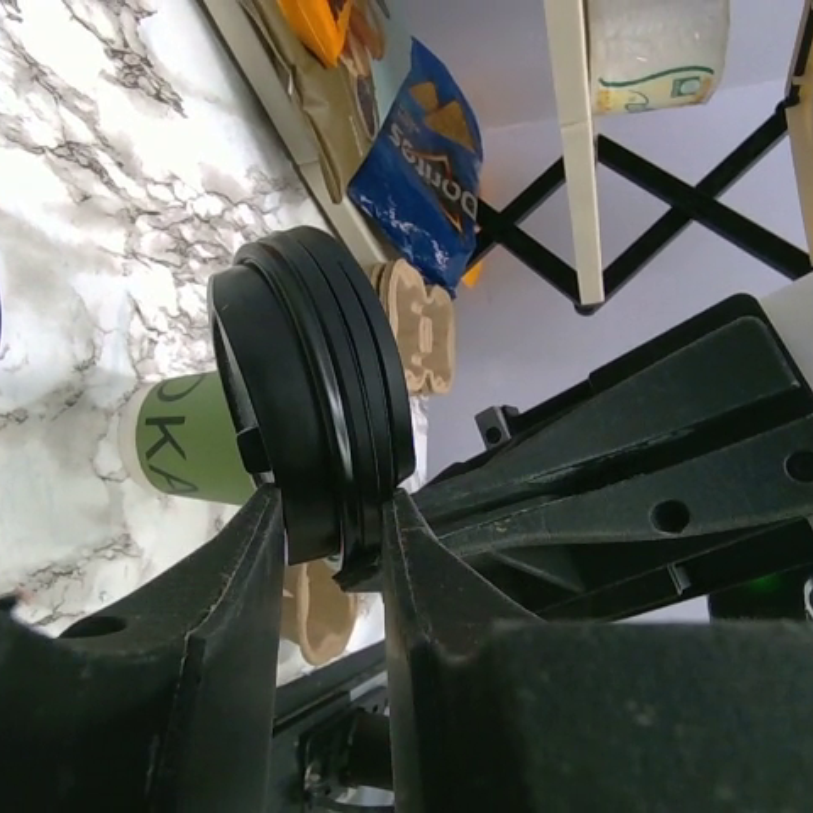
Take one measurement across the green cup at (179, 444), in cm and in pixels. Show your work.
Actual size ≈ 6.3 cm
Endpoints: (160, 383), (195, 496)
Size in the image = √((195 − 160)² + (496 − 383)²) = 118 px
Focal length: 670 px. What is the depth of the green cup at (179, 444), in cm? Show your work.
Depth = focal length × actual size ÷ size in the image = 670 × 6.3 ÷ 118 = 35.8 cm
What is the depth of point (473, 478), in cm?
16.5
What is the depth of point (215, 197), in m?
0.44
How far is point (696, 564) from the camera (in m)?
0.20
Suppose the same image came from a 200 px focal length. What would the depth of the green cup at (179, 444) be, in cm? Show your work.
Depth = focal length × actual size ÷ size in the image = 200 × 6.3 ÷ 118 = 10.7 cm
